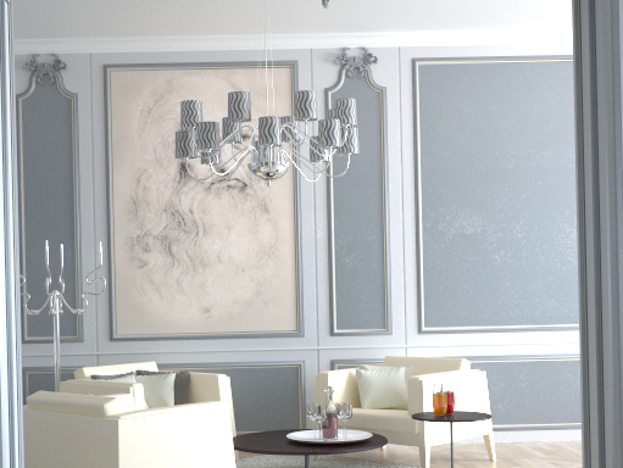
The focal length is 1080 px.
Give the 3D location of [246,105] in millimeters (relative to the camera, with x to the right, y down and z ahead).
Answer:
(-324, -640, 5418)

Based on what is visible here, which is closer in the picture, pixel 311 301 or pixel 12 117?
pixel 12 117

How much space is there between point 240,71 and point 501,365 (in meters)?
2.62

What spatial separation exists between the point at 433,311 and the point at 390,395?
90cm

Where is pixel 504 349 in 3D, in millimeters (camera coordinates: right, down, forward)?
(1286, 773, 7292)

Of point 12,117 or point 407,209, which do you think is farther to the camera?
point 407,209

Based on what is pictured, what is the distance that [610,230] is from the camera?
3.66m

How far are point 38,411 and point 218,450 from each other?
847mm

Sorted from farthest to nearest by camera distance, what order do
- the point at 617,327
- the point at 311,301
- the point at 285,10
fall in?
the point at 311,301
the point at 285,10
the point at 617,327

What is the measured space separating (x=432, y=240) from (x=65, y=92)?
264cm

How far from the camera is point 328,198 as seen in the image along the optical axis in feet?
23.8

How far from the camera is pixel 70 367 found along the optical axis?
7.07m

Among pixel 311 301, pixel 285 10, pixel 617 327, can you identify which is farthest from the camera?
pixel 311 301

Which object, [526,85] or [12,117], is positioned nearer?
[12,117]

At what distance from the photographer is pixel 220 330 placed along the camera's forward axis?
7.16m

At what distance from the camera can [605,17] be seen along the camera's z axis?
369 cm

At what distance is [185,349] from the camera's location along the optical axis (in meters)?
7.13

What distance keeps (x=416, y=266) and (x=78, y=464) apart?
324 centimetres

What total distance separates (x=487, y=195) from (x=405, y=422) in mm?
1917

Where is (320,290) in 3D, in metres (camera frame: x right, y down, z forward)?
(0.06, 0.38, 7.22)

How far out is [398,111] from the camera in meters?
7.32

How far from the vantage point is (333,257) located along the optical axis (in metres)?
7.23

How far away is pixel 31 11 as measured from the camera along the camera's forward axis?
6.39m
